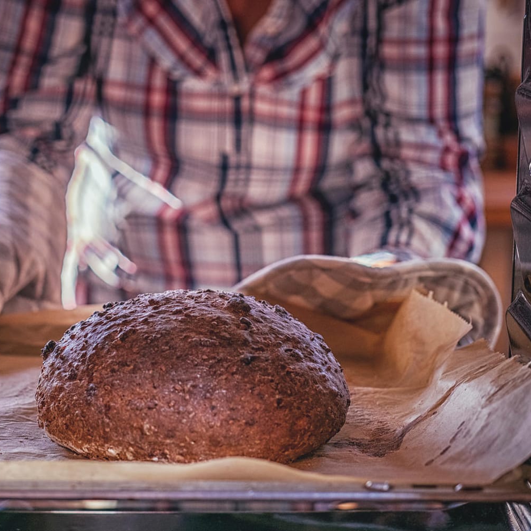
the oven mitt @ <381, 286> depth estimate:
34.2 inches
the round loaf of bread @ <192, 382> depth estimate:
29.5 inches
